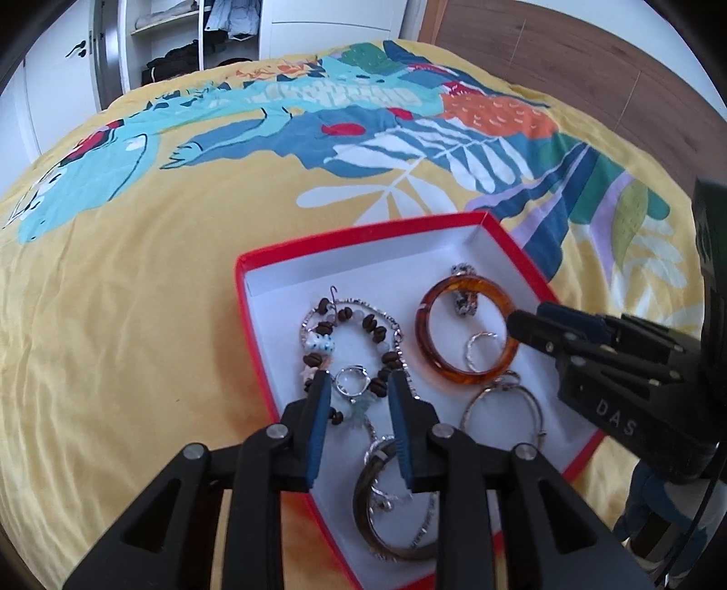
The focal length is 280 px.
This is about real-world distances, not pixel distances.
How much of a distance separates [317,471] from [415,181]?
0.278 meters

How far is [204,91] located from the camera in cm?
43.8

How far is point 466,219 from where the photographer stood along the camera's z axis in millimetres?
213

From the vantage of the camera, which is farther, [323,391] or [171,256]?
[171,256]

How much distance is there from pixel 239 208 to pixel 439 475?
0.241 m

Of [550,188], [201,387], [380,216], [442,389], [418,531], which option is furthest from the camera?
[550,188]

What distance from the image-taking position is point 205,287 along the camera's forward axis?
0.576 feet

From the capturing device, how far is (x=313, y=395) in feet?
0.323

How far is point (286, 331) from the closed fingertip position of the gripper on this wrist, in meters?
0.063

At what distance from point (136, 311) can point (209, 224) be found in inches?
3.73

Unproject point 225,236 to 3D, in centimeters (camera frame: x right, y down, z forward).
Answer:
(-10.8, -5.6, 20.1)

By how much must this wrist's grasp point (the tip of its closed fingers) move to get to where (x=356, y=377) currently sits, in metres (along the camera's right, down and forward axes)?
(-0.002, 0.007, 0.031)

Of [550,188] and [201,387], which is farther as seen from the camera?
[550,188]

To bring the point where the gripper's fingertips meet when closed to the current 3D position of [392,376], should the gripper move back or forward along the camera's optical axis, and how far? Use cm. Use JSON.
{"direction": "back", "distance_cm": 2.1}

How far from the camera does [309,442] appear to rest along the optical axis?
7.6cm

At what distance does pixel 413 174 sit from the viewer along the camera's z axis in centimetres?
27.8

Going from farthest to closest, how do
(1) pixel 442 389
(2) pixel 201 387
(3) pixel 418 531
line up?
1. (1) pixel 442 389
2. (2) pixel 201 387
3. (3) pixel 418 531

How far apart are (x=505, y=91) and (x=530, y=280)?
649 millimetres

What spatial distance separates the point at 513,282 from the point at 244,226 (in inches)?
8.92

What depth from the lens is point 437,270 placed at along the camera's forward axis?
0.215 metres

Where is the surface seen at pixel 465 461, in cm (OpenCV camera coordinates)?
(2.8, 4.2, 6.3)

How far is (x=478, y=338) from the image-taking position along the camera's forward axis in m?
0.188

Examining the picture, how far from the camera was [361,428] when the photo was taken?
0.145 m

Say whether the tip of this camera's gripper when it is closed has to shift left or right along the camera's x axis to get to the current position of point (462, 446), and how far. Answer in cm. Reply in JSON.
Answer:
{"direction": "right", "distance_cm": 2.9}

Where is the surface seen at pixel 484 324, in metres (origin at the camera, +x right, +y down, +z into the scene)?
(0.094, 0.013, 0.196)

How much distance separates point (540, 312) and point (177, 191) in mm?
341

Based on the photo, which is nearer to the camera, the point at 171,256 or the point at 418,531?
the point at 418,531
